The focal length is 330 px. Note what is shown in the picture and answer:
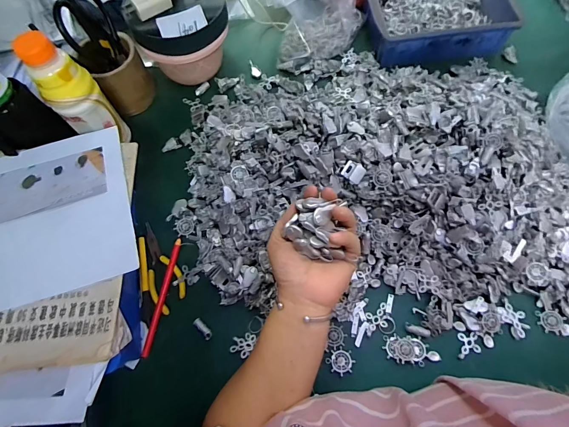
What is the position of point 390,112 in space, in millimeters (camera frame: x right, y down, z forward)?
(156, -149, 482)

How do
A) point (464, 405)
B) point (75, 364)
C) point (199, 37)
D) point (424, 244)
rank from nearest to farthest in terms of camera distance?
point (464, 405) < point (75, 364) < point (424, 244) < point (199, 37)

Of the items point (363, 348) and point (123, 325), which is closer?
point (123, 325)

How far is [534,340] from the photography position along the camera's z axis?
1.368 ft

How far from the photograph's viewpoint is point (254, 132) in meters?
0.475

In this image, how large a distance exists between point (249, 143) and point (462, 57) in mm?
423

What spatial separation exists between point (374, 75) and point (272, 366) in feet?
1.601

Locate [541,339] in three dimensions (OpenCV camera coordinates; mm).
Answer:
(328, 160, 417)

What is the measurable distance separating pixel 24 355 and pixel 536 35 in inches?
37.07

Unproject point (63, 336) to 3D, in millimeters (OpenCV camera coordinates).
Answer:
(-236, 131, 348)

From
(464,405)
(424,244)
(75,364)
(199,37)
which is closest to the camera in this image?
(464,405)

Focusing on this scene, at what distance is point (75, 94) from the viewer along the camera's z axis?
431 millimetres

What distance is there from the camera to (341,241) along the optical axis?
0.312 meters

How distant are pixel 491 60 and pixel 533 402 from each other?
0.615 meters

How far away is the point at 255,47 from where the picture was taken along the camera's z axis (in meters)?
0.647

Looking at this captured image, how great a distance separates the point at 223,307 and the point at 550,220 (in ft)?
1.553

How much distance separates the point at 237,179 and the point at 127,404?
1.049 feet

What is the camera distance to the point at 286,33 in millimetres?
614

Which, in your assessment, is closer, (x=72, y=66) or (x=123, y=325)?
(x=123, y=325)

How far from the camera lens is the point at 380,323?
43.1cm

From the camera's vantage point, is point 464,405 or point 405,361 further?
point 405,361

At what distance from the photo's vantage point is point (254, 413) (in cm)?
30.8

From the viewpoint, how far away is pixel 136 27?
0.503 meters
